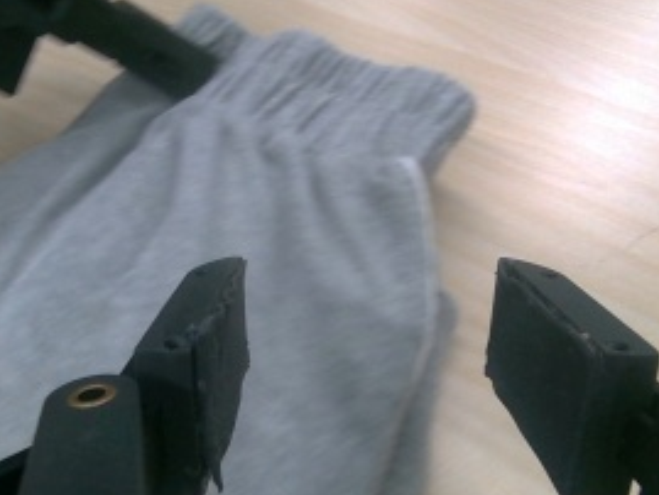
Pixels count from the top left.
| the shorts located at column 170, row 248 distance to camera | 18.9cm |
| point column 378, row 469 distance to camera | 15.0cm |
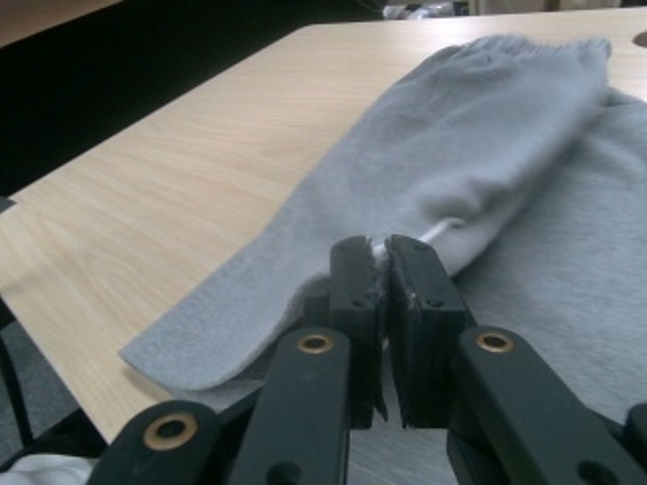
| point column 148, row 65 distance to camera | 97.5cm |
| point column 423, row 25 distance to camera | 55.1cm |
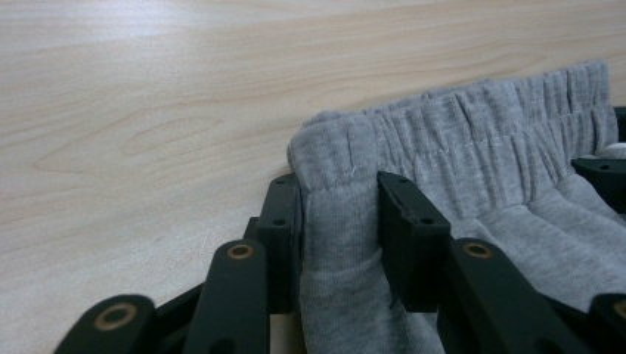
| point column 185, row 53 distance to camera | 13.8cm |
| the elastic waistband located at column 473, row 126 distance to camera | 14.5cm |
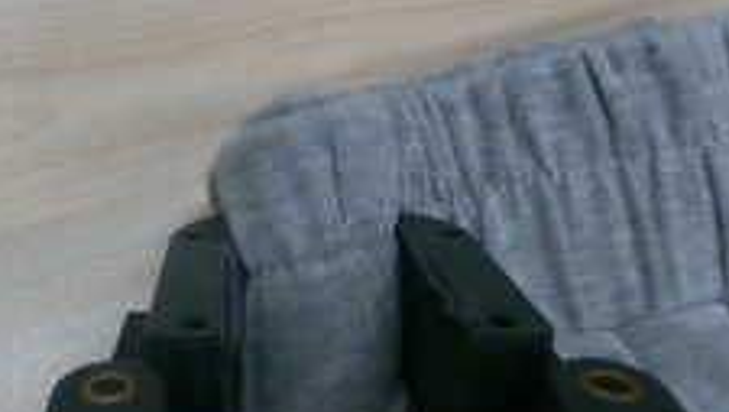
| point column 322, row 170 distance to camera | 10.0cm |
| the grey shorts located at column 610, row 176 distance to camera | 15.1cm |
